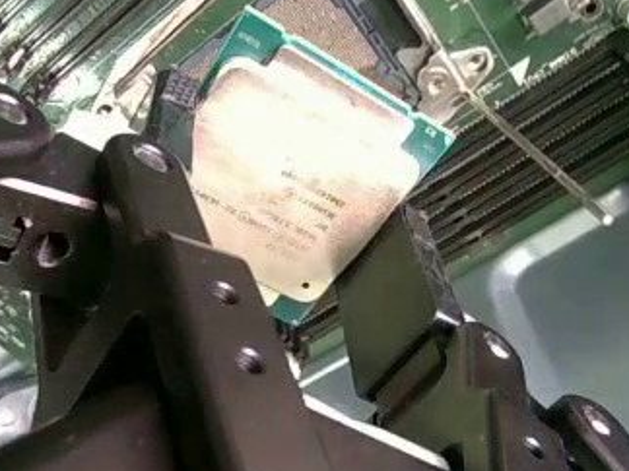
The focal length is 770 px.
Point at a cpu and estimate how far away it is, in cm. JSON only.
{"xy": [305, 173], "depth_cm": 14.8}
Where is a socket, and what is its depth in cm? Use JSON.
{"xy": [344, 30], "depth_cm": 21.5}
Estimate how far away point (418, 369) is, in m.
0.13
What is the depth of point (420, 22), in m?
0.21
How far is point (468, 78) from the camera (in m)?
0.23
